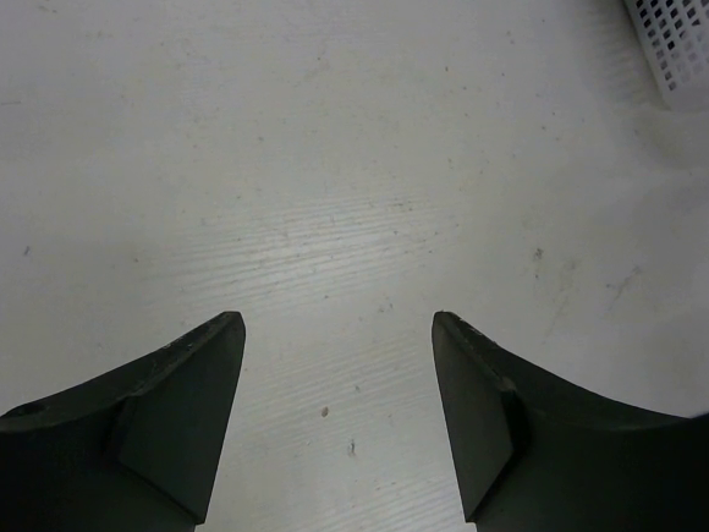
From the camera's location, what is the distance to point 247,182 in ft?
0.99

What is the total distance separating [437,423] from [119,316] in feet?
0.67

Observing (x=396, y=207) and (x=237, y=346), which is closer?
(x=237, y=346)

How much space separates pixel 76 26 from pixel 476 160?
11.02 inches

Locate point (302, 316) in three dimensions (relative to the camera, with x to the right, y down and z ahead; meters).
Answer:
(-0.032, 0.031, 0.293)

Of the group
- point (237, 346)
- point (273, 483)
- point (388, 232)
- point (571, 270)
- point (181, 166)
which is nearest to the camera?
point (237, 346)

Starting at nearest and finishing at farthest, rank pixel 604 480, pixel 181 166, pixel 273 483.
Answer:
pixel 604 480 → pixel 273 483 → pixel 181 166

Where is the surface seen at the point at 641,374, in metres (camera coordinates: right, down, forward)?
(0.224, 0.085, 0.370)

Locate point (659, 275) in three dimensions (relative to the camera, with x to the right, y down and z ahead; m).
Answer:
(0.257, 0.008, 0.399)

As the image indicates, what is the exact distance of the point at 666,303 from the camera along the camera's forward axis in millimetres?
395

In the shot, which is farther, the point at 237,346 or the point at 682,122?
the point at 682,122

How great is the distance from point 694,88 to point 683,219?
0.11 metres

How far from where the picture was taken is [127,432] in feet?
0.24

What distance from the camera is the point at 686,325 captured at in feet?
1.30

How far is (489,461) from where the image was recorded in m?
0.09

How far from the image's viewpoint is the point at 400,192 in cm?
33.5

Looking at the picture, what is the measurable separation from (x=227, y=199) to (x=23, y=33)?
151 millimetres

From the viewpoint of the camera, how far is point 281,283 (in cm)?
29.4

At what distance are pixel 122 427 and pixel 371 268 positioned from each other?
247 millimetres

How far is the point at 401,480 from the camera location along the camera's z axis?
29.2 centimetres

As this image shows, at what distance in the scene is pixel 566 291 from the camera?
363 mm

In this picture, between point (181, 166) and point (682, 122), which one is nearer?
point (181, 166)

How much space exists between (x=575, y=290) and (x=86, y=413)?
363mm
